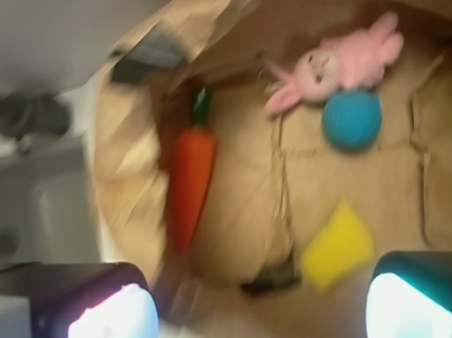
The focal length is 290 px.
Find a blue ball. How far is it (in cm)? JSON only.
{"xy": [353, 112], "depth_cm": 19.3}
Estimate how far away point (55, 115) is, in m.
0.27
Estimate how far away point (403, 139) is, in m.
0.22
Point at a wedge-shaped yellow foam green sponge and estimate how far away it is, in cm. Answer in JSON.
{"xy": [343, 245], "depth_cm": 20.2}
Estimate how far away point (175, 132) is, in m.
0.22
